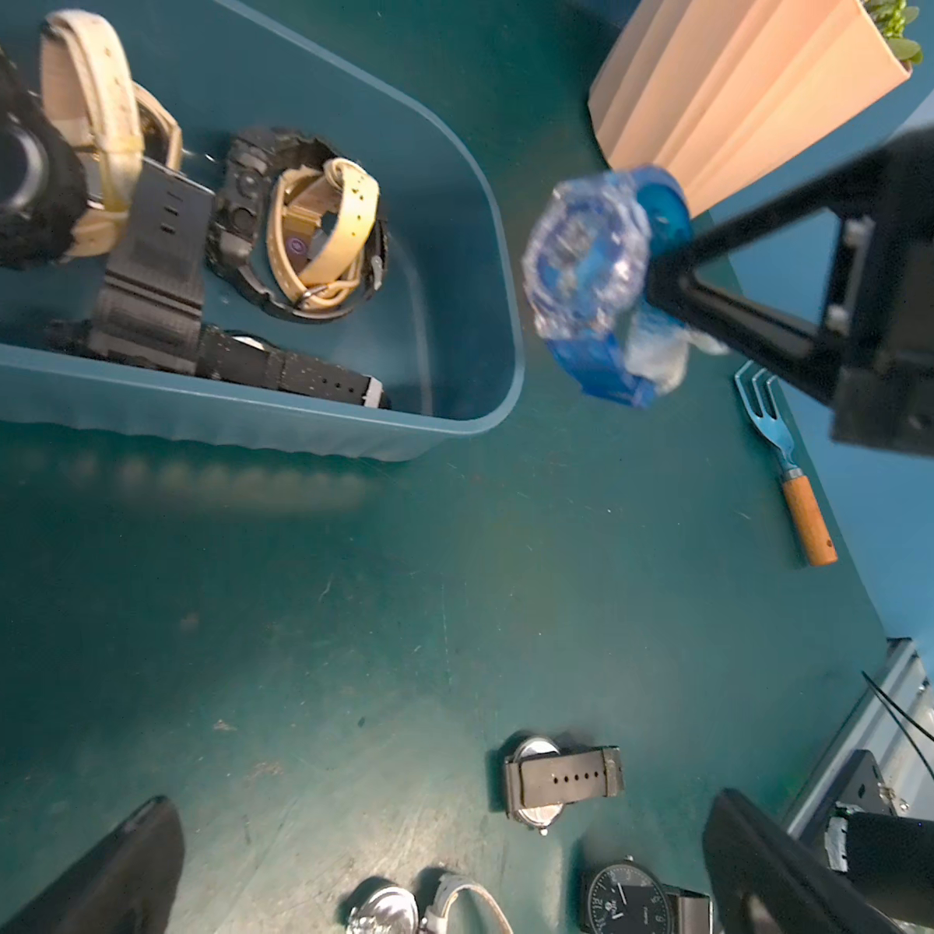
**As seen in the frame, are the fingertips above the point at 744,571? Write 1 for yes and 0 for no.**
0

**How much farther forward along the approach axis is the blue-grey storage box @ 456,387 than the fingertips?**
~0.212 m

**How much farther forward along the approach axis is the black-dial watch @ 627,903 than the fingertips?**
~0.079 m

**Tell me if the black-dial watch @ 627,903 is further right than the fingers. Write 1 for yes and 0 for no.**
1

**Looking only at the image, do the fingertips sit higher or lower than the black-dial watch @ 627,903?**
higher

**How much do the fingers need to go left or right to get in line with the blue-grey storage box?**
0.006 m right

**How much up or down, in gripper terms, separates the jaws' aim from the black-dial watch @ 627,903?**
0.190 m down

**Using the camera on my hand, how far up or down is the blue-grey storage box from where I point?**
0.010 m up

